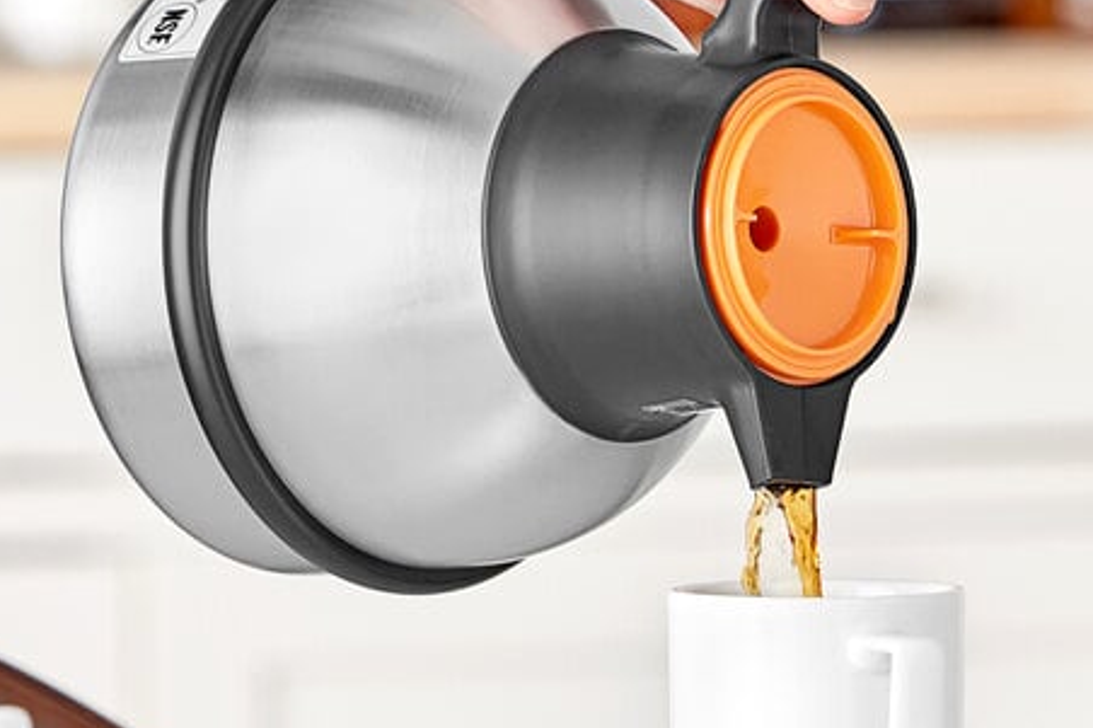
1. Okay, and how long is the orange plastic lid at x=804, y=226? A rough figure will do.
about 8 centimetres
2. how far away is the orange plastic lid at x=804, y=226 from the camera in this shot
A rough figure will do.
about 110 centimetres
